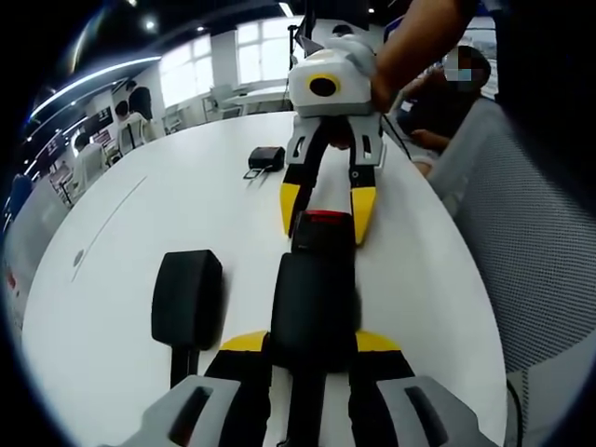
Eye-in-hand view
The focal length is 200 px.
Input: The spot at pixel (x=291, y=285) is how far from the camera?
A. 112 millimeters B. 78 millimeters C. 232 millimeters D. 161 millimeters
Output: A. 112 millimeters
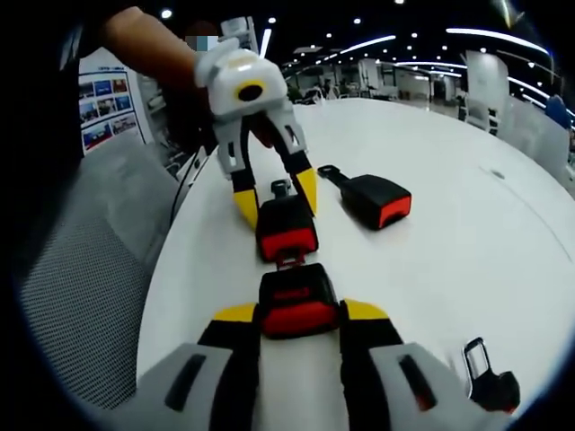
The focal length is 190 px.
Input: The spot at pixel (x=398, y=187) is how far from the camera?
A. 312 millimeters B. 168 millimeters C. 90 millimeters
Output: B. 168 millimeters
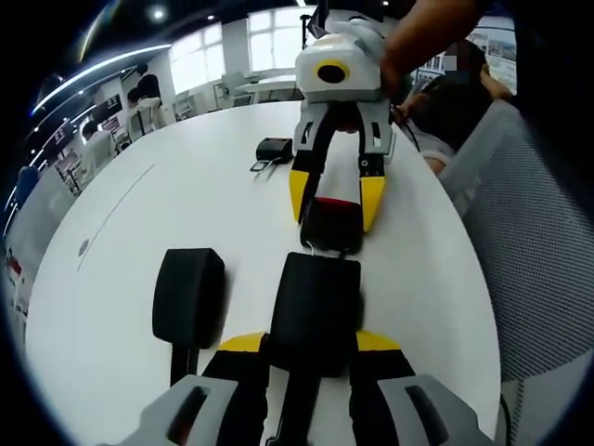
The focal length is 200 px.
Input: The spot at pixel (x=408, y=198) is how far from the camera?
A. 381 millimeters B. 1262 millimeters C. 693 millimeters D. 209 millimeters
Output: D. 209 millimeters
